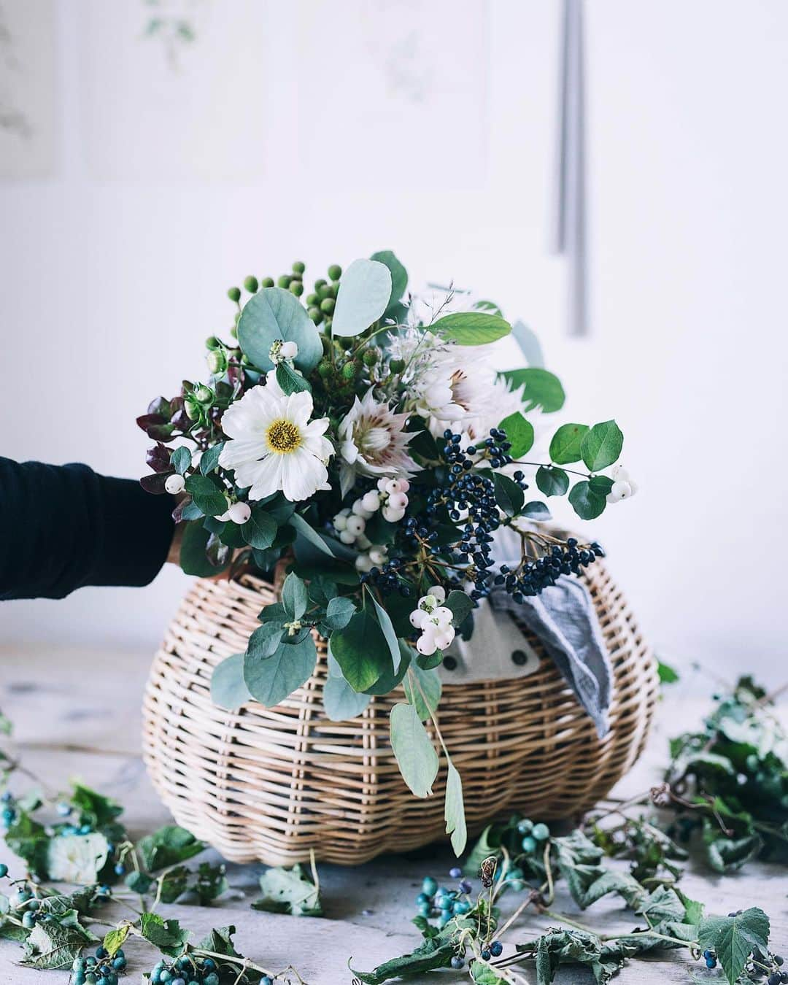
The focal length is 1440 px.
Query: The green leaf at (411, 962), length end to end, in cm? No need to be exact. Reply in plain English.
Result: It measures roughly 7 centimetres.
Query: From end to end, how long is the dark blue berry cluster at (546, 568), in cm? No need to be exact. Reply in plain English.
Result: 7 centimetres or so.
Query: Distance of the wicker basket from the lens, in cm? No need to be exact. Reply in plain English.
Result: That's 102 centimetres.
